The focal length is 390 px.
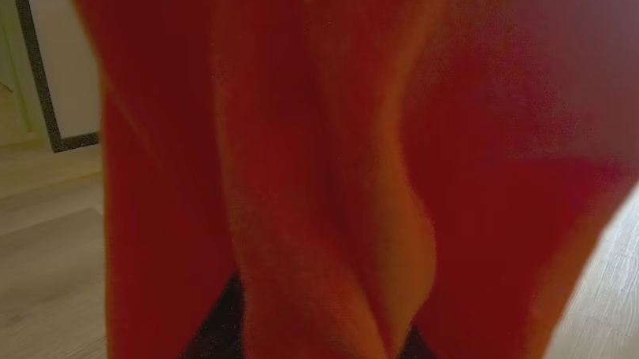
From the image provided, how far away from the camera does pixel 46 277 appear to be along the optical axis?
2.475 feet

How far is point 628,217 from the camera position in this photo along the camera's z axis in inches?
55.63

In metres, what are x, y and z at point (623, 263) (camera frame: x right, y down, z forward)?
(0.882, 0.245, 1.139)

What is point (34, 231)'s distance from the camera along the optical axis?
0.87 metres

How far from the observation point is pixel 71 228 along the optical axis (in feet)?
2.96

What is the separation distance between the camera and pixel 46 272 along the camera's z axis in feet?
2.53

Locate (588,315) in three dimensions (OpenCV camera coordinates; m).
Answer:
(0.632, 0.319, 0.908)

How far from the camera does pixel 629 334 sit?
34.28 inches

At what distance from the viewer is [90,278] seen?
771 mm

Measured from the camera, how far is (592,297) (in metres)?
0.97

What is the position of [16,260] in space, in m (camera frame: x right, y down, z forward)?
(-0.644, 0.172, 0.782)

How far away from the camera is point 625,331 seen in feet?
2.88
